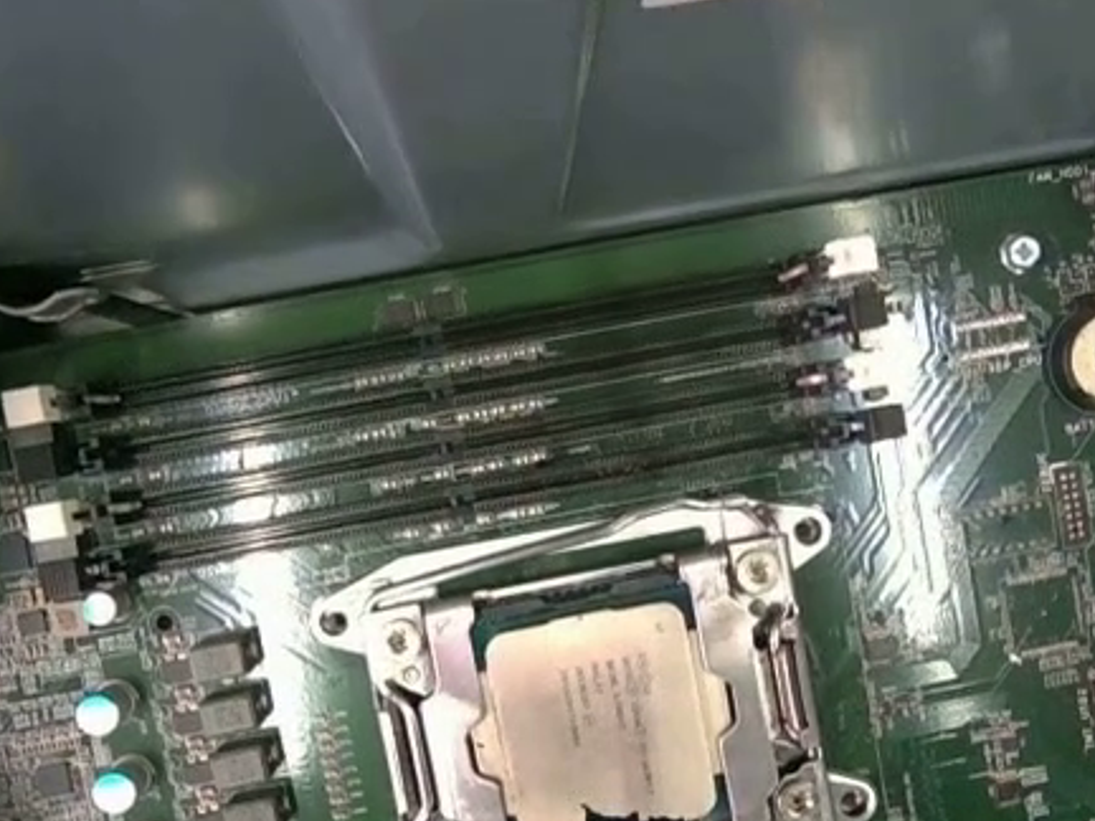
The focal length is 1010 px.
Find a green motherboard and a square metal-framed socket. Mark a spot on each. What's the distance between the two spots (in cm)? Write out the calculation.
Green motherboard: pixel (1045, 614), depth: about 20.6 cm
Square metal-framed socket: pixel (617, 667), depth: about 19.2 cm
Offset across the image: about 8.9 cm
Depth offset = 20.6 - 19.2 = 1.4 cm
Total distance = sqrt(offset across the image^2 + depth offset^2) = sqrt(8.9^2 + 1.4^2) = 9.0 cm
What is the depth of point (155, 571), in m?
0.193
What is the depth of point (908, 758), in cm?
20.5
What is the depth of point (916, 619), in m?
0.204
